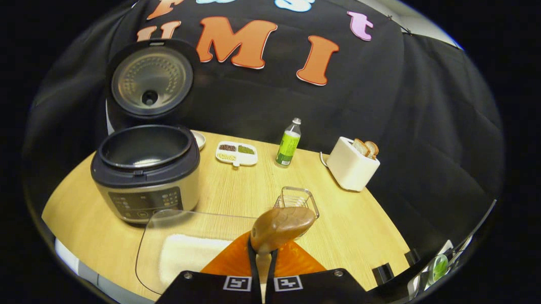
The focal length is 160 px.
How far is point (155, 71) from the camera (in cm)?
26.0
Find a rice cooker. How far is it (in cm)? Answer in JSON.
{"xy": [145, 174], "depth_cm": 21.0}
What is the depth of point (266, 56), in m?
0.614
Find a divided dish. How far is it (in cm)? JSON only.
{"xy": [236, 153], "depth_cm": 64.8}
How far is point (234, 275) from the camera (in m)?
0.073
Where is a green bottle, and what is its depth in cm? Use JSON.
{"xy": [288, 148], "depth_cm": 60.1}
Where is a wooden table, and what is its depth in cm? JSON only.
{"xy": [340, 228], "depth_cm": 38.3}
